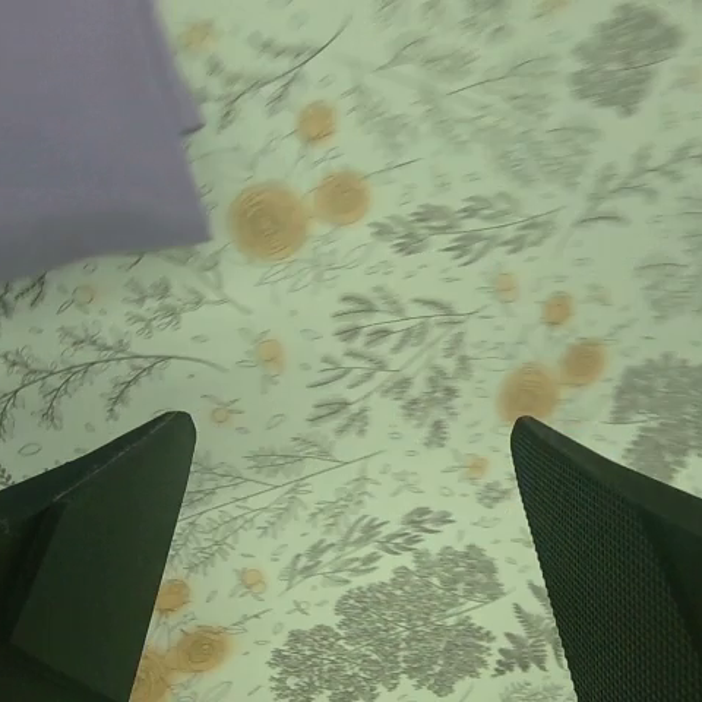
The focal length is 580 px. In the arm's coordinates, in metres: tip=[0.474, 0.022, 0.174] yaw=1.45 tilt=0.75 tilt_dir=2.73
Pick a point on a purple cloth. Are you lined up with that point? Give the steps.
Purple cloth: pixel (40, 160)
Where the gripper would land, going straight down: (274, 341)
Gap right in the picture ≈ -0.105 m
Gap up in the picture ≈ 0.088 m
Picture right, in the arm's axes = (cos(yaw), sin(yaw)) = (cos(1.45), sin(1.45)) = (0.121, 0.993)
Picture up, in the arm's axes = (-sin(yaw), cos(yaw)) = (-0.993, 0.121)
Move = gap right × picture right + gap up × picture up = -0.105 × (0.121, 0.993) + 0.088 × (-0.993, 0.121) = (-0.100, -0.094) m
Target = tip + move = (0.474, 0.022) + (-0.100, -0.094) = (0.374, -0.072) m
Length of the move = √((-0.100)² + (-0.094)²) = 0.137 m
Lined up (within 0.02 m)? 0.137 ≥ 0.02, so no
